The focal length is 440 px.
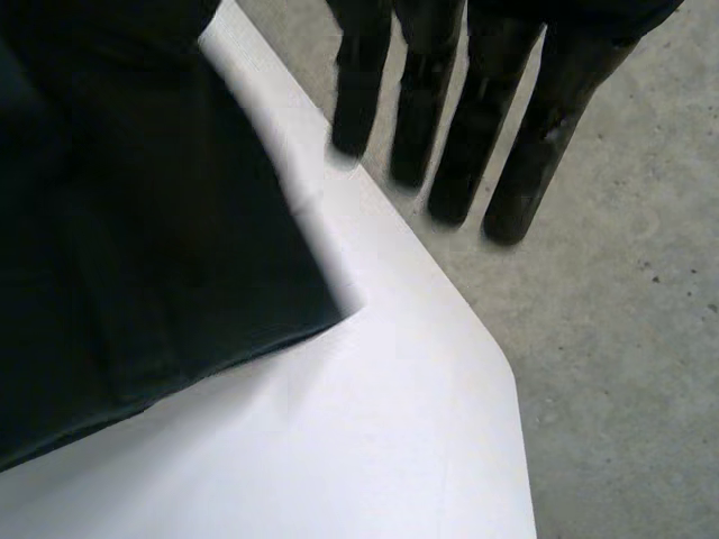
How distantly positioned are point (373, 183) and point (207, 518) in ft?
1.551

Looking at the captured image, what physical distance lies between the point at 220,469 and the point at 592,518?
2.364ft

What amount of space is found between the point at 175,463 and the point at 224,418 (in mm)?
28

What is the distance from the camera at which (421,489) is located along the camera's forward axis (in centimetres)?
26.0

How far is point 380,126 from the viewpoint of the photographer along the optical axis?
56.7cm

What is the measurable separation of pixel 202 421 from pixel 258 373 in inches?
1.56

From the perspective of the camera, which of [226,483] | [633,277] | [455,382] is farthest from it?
[633,277]

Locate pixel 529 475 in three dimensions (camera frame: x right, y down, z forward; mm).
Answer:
(269, 324, 678)

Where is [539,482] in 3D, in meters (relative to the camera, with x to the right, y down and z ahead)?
(0.284, 0.334, 0.676)

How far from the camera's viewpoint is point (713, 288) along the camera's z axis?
530 millimetres

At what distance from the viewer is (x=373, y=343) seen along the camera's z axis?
1.034 feet

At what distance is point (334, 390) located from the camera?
0.247 m

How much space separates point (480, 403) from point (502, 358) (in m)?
0.184

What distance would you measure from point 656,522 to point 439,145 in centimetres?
63.5

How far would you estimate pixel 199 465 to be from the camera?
0.166 m

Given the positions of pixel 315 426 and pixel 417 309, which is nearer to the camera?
pixel 315 426

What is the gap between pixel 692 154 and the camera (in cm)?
49.2

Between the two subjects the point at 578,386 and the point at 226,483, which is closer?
the point at 226,483

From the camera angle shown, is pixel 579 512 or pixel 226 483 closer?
pixel 226 483

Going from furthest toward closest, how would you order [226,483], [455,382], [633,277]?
[633,277], [455,382], [226,483]

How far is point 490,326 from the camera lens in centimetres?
61.6

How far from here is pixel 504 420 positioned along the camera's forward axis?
0.452 metres

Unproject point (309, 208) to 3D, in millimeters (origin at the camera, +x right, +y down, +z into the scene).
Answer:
(-38, -47, 366)
